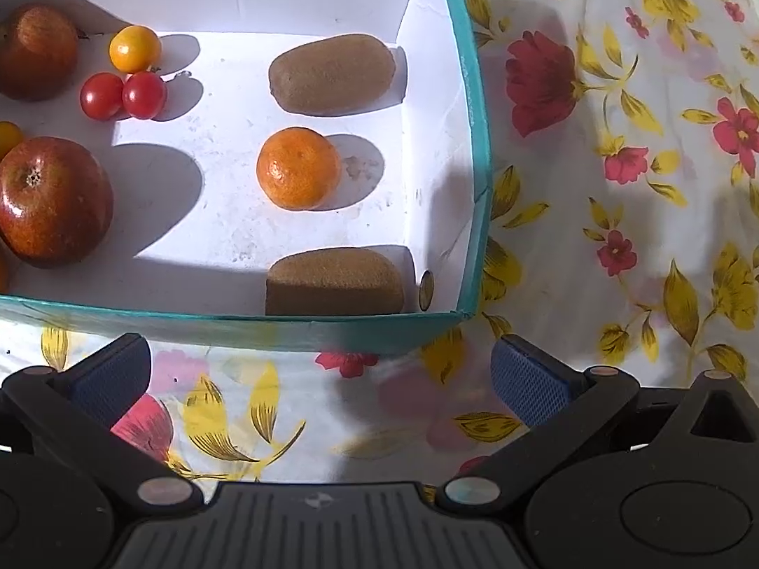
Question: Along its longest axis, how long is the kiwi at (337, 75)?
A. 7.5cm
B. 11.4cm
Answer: A.

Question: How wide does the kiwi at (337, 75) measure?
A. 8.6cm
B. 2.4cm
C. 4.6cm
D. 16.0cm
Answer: C.

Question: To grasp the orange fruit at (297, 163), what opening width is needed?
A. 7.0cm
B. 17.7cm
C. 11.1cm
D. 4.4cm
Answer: D.

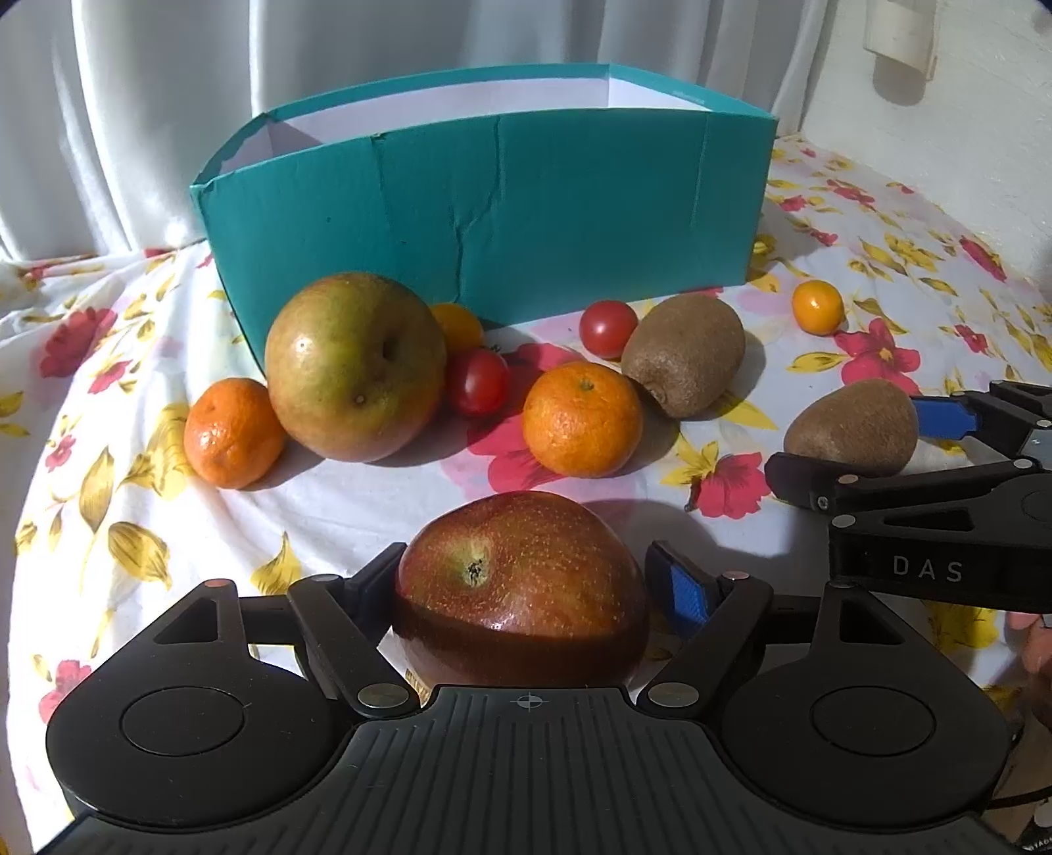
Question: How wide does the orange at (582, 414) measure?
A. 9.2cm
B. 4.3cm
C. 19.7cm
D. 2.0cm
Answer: B.

